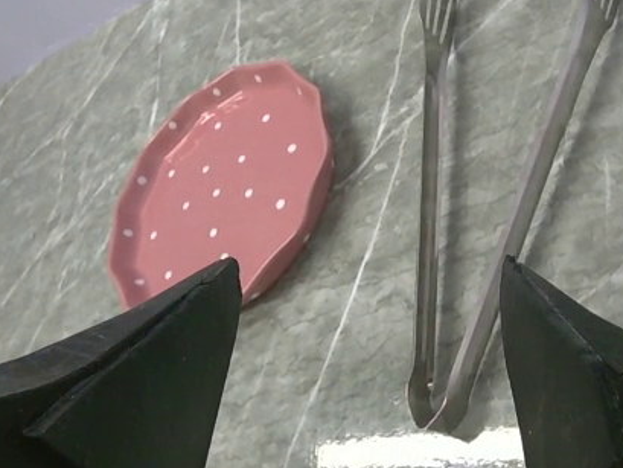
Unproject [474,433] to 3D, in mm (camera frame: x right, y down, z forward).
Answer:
(71, 87, 259)

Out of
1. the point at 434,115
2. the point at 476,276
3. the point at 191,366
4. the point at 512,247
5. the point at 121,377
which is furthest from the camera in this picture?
the point at 434,115

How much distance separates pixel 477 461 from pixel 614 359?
7.55 inches

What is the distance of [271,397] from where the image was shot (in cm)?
33.7

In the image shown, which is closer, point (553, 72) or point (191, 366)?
point (191, 366)

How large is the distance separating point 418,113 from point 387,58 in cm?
5.8

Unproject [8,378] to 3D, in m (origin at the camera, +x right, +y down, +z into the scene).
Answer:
(-0.039, 0.019, 0.083)

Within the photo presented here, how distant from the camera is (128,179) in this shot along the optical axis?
479 mm

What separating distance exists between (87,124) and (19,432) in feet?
1.958

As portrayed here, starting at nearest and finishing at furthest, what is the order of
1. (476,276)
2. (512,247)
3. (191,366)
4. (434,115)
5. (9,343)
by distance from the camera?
(191,366) < (512,247) < (476,276) < (434,115) < (9,343)

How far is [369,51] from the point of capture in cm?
40.5

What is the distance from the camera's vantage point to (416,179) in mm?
336

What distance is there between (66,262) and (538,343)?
1.612 feet

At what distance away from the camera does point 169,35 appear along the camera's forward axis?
1.947 ft

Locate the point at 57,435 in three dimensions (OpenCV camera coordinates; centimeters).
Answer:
(-2.9, 2.3, 7.5)

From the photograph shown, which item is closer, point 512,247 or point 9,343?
point 512,247

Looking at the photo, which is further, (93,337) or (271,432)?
(271,432)

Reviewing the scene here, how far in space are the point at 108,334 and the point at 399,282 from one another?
0.227 metres

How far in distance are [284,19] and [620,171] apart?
31.3cm

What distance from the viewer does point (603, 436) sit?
2.82 inches

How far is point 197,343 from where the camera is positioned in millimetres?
123

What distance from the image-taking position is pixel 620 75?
27.9cm

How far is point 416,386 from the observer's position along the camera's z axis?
0.270 m
